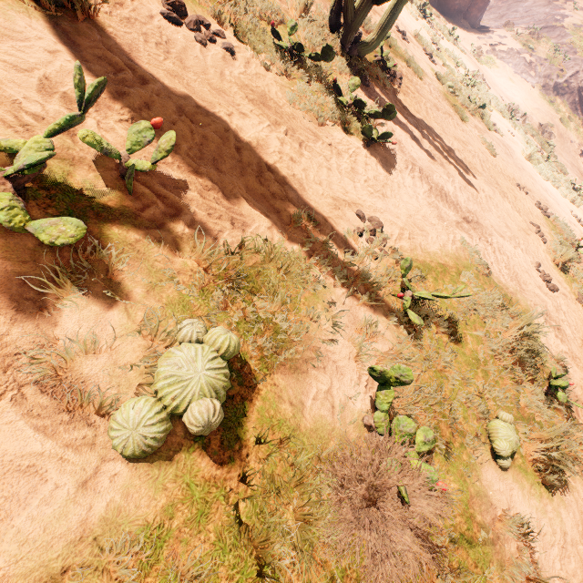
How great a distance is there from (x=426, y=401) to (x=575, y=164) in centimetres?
2842

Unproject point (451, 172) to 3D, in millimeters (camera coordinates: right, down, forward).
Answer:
(3256, -2421, 5938)

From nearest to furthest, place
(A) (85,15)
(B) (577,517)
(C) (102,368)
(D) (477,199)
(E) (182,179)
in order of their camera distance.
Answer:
(C) (102,368), (E) (182,179), (A) (85,15), (B) (577,517), (D) (477,199)

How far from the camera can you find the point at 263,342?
191 cm

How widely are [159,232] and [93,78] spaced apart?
1444 mm

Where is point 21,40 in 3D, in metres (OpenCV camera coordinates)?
(-1.88, -1.75, 2.03)

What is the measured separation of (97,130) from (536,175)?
47.4 feet

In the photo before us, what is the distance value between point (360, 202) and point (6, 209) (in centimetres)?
314

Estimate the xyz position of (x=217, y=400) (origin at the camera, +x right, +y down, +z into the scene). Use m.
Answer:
(-0.34, 0.50, 1.33)

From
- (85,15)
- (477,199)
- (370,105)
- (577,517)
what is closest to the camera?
(85,15)

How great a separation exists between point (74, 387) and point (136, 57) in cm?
292

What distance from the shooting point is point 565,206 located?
37.2ft

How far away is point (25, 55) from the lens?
1.97 metres

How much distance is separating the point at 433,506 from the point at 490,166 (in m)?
9.03

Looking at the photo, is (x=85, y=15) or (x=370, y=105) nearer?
(x=85, y=15)

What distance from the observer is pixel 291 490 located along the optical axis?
1577 mm

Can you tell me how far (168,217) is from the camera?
1.99m

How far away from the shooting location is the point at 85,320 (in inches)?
55.9

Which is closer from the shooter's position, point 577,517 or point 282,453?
point 282,453

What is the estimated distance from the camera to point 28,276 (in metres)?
1.26

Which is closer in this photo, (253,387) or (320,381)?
(253,387)

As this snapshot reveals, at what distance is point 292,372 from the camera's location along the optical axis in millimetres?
1962

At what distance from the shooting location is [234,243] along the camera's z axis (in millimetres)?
2207
